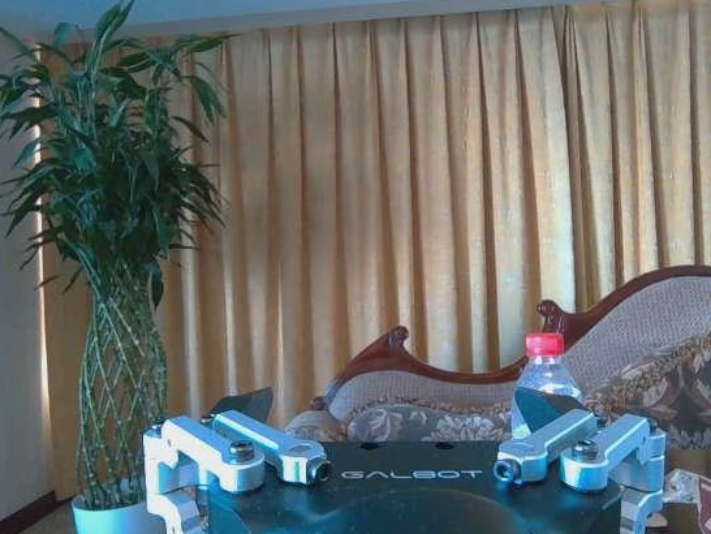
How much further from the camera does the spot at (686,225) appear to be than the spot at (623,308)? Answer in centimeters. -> Something like 53cm.
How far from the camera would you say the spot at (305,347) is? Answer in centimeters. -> It's roughly 253cm from the lens.
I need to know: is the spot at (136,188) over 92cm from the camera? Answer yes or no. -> yes
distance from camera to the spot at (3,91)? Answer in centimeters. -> The camera is 200cm from the spot at (3,91).
